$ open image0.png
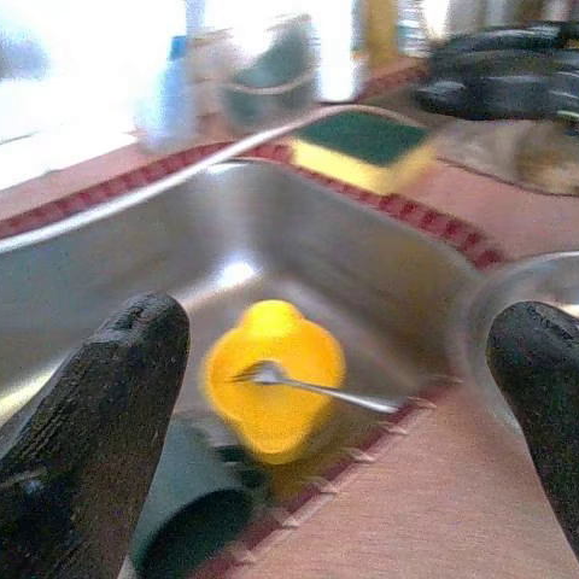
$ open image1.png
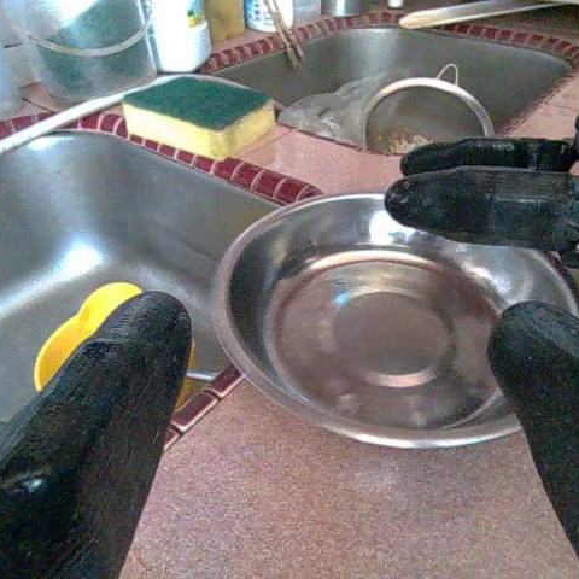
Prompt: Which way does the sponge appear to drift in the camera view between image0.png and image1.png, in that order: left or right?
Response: Left

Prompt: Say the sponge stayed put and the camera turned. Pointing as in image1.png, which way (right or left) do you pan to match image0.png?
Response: Left

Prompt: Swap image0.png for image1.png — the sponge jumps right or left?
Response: Left

